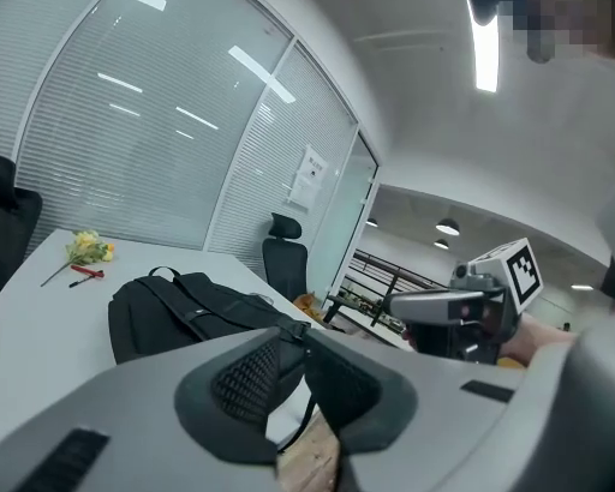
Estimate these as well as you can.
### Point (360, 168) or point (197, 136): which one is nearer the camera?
Point (197, 136).

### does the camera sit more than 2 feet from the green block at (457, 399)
I can't find the green block in this picture.

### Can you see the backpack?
Yes.

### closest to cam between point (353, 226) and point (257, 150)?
Point (257, 150).

